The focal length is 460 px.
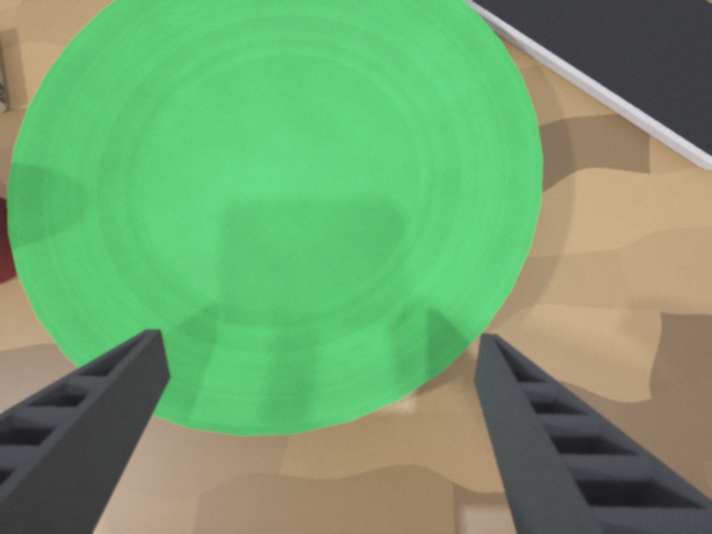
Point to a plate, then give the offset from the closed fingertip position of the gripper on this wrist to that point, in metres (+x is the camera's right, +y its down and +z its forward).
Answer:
[277, 199], offset (-0.028, -0.055, 0.098)

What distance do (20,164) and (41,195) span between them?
0.055 feet

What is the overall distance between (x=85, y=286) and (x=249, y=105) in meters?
0.114

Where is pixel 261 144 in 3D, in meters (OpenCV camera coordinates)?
(-0.046, -0.060, 0.223)

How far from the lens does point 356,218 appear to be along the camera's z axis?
8.33 inches

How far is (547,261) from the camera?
207mm

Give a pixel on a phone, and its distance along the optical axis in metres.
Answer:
(624, 58), 0.221 metres

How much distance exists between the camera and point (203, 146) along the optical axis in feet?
0.737

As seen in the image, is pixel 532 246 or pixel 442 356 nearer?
pixel 442 356

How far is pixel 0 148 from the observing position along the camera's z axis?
23.4 centimetres

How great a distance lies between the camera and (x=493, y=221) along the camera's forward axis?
193 mm

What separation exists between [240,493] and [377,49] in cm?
21.4

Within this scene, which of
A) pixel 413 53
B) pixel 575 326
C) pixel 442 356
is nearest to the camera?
pixel 442 356

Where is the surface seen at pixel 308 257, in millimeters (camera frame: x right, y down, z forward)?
(-21, -4, 208)

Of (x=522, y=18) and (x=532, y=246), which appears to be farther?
(x=522, y=18)

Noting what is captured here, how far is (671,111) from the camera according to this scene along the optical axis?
0.213 meters

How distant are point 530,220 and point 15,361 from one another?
234mm

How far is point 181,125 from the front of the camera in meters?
0.228

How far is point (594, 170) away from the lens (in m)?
0.216
